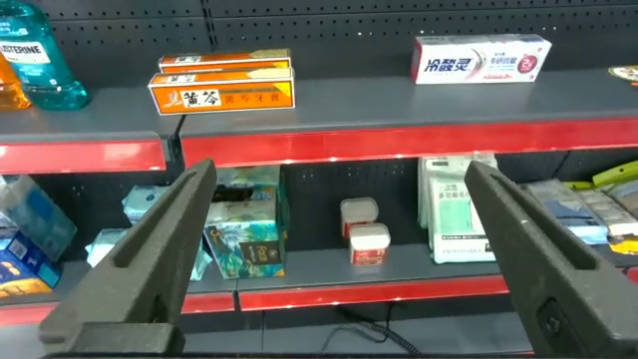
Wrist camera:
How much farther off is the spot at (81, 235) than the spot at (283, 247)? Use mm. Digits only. 228
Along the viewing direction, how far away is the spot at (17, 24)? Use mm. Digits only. 396
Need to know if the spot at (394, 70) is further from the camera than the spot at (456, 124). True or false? True
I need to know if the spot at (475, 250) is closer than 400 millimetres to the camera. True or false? False
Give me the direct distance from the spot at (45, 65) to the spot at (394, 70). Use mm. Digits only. 499
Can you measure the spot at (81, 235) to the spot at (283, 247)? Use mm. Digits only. 649
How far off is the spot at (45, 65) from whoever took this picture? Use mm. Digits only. 432
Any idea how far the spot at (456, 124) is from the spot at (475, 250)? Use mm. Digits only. 418
